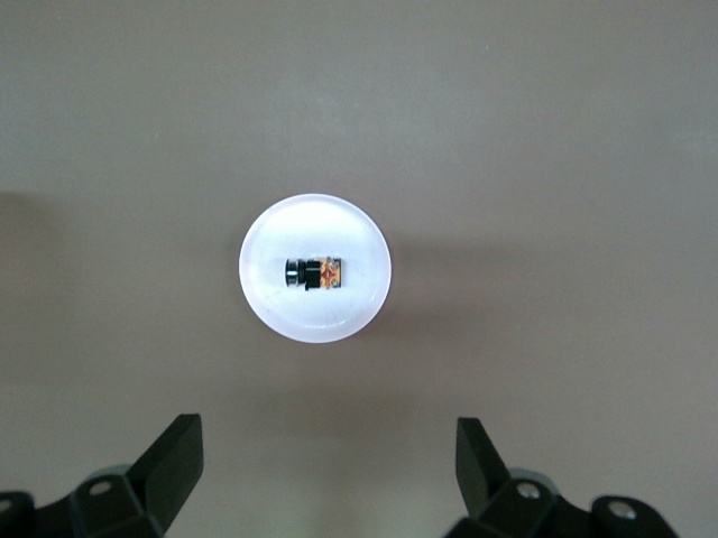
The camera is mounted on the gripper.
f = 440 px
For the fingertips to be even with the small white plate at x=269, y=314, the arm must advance 384 millimetres.
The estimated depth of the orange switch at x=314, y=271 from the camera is 517 millimetres.
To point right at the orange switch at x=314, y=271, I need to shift 42 millimetres to the left and 17 millimetres up.
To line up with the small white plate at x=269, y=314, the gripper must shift left.
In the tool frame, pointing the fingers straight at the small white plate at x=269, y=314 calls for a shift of 102 millimetres to the left and 40 millimetres down.
